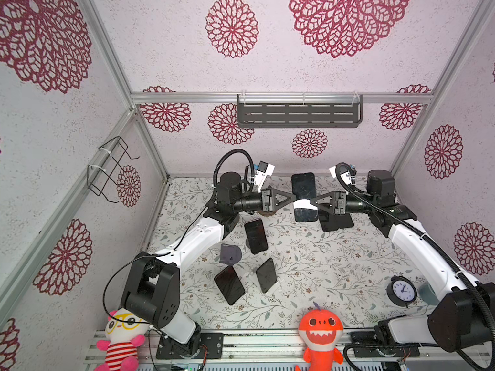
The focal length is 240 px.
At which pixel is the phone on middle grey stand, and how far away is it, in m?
(256, 234), 0.905 m
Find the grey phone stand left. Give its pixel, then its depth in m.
(230, 254), 0.906 m
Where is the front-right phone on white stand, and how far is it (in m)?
(266, 274), 0.932 m
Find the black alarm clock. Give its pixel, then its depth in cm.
(400, 291), 83.8 cm
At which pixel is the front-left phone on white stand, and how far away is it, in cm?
(232, 288), 98.1 cm
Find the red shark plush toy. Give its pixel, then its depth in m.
(320, 330), 0.705 m
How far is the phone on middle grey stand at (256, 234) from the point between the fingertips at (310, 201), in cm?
28.4
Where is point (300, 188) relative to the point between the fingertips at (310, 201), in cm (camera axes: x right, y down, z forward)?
-2.8, -3.8, 0.5
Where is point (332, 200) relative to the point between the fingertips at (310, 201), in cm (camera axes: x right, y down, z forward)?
5.9, -0.3, -3.4
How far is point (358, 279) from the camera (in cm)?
89.8
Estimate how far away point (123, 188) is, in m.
0.939
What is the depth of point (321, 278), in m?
0.900
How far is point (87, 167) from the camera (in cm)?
73.4
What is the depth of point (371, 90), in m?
0.949
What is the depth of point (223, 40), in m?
0.814
